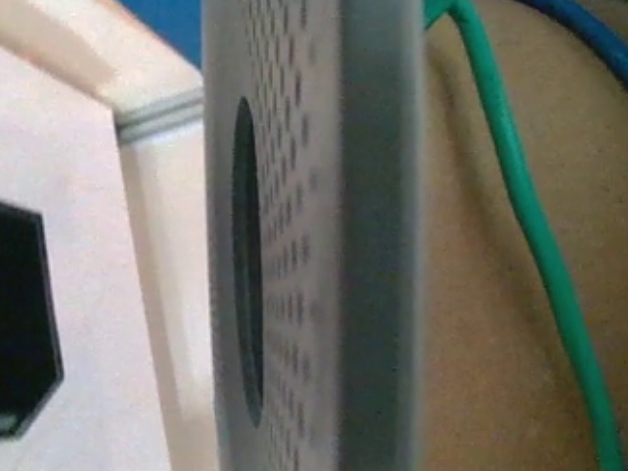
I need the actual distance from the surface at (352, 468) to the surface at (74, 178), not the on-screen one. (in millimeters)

848 mm.

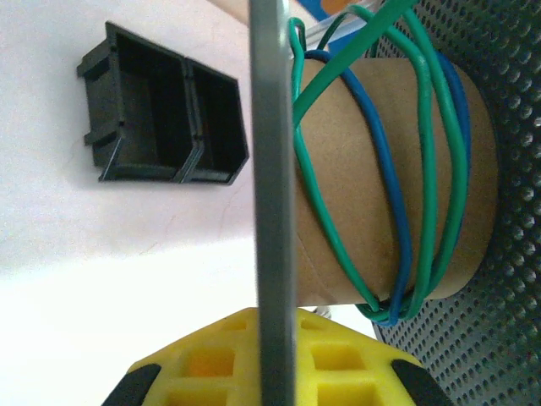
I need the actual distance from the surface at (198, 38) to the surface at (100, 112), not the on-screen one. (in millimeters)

315 mm.

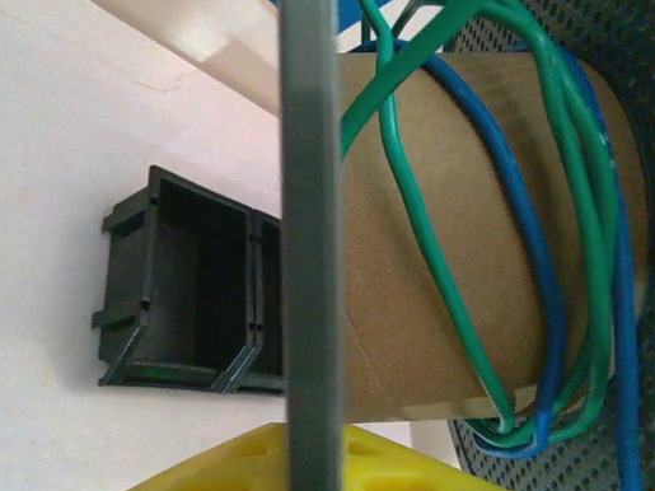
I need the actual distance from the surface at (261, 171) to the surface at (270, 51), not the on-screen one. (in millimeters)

147 mm.

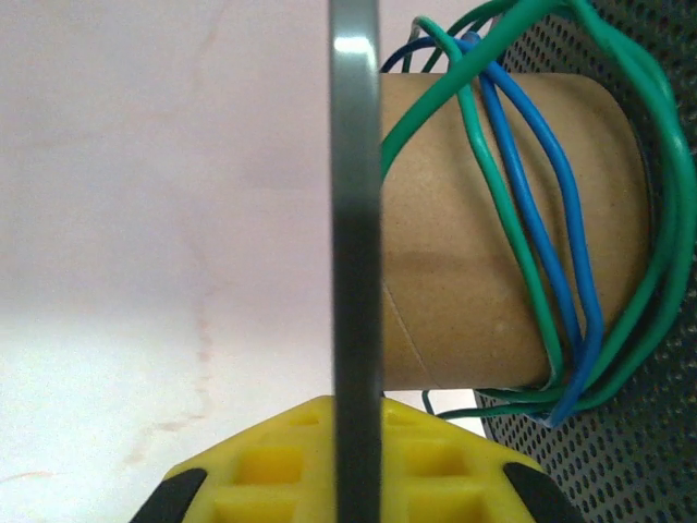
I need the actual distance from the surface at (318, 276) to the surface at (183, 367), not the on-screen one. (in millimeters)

122 mm.

